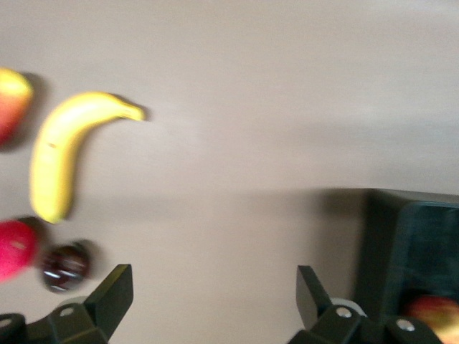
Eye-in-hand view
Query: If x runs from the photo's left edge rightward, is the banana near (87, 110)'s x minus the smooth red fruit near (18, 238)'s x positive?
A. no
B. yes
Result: B.
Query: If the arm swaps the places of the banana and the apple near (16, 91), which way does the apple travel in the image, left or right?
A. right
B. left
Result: A.
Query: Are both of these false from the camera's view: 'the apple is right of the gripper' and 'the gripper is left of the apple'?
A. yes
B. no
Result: A.
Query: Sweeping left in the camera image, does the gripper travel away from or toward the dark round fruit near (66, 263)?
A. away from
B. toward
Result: B.
